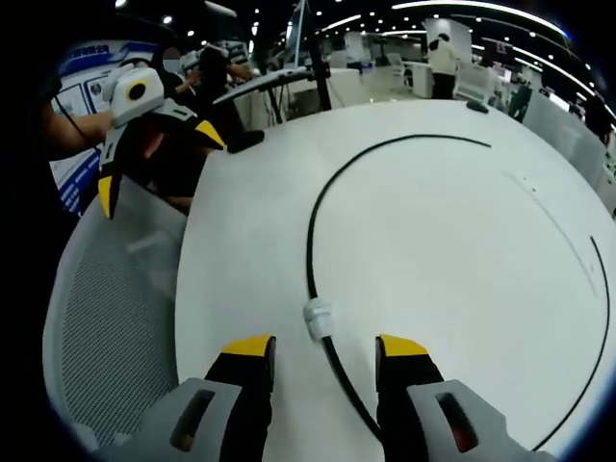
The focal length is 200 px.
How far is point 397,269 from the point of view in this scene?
7.29 inches

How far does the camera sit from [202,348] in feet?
0.53

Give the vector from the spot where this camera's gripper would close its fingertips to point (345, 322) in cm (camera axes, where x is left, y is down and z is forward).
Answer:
(-2.0, 1.0, 3.8)

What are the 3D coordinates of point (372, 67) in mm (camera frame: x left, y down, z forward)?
(-1396, -4298, 3610)

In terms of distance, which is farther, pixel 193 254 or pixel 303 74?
pixel 303 74

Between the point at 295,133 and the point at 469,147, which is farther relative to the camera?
the point at 295,133

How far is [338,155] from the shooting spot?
33.5 cm

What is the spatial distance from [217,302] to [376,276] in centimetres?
16.8

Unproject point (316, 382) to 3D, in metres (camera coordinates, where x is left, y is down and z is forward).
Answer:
(0.001, 0.114, 0.134)

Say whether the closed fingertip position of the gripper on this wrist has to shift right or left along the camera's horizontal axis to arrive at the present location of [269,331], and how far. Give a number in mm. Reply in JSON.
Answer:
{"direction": "left", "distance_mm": 48}

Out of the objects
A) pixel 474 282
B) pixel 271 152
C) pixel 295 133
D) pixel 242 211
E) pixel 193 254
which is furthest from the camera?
pixel 295 133

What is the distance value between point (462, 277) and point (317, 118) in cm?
50.8

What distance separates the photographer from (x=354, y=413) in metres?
0.11

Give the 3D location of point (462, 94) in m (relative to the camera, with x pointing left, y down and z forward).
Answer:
(-1.875, -1.869, 1.608)

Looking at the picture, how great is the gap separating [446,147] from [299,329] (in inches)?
15.72

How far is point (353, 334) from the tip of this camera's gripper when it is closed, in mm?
44

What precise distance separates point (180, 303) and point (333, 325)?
18.5cm

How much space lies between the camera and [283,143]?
1.342ft

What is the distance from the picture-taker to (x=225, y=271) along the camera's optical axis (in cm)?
21.9

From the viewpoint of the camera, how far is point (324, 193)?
0.27 meters

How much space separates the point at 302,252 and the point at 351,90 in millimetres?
2042

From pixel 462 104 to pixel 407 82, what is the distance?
4089 millimetres

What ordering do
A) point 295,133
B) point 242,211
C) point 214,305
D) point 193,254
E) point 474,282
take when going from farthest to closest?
point 295,133, point 242,211, point 193,254, point 214,305, point 474,282

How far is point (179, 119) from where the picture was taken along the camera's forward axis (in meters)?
0.18

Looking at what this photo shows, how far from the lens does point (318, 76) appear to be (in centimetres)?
50.0

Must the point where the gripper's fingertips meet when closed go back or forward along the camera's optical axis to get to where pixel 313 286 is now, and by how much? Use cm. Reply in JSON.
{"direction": "forward", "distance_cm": 5.9}

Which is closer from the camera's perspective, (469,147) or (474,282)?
(474,282)
